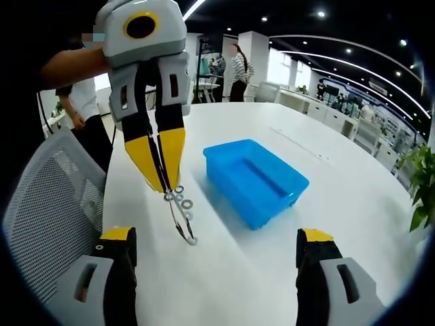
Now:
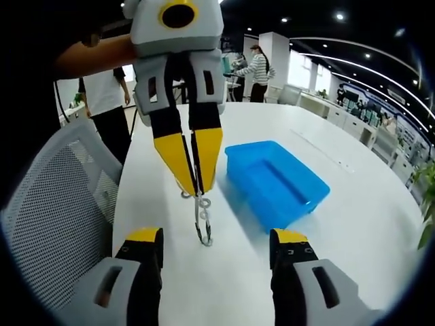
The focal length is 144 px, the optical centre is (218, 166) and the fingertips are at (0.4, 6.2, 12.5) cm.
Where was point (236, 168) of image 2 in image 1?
[215, 169]
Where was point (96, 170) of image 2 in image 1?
[82, 180]
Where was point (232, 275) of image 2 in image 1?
[218, 271]
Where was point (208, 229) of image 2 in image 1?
[189, 228]
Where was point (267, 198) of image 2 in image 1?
[245, 195]
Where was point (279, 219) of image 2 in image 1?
[259, 214]
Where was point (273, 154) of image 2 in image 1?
[252, 152]
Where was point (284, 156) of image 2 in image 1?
[262, 153]
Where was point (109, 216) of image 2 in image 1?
[97, 224]
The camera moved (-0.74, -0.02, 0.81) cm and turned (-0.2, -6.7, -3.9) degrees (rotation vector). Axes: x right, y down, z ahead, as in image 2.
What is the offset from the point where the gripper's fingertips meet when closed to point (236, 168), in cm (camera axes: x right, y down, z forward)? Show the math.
Match in image 1: (215, 169)
Lens distortion: small
With the camera's turn undone = (215, 169) rotated by (0.2, 6.7, 3.9) degrees = (232, 169)
Disparity in x = 232 - 236 = -4 px, too small to triangulate
Depth by eye ~ 23.7 cm
Right of the camera = (x - centre x) * depth / focal length = (236 - 218) * 23.7 / 144 = 3.0 cm
Down from the camera = (y - centre y) * depth / focal length = (168 - 166) * 23.7 / 144 = 0.3 cm
From the fingertips = (right, down, depth) - fingertips = (3.0, 0.3, 23.7) - (0.4, 6.2, 12.5) = (2.6, -5.9, 11.2) cm
Is that point where the fingertips would close? no
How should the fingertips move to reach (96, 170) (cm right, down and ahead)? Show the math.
Match in image 1: (82, 180)
Lens distortion: too large to triangulate
Depth by eye ~ 21.0 cm
Right of the camera ~ -24.1 cm
Down from the camera ~ 0.9 cm
From the fingertips = (right, down, depth) - fingertips = (-24.1, 0.9, 21.0) - (0.4, 6.2, 12.5) = (-24.5, -5.3, 8.5) cm
Is that point where the fingertips would close? no
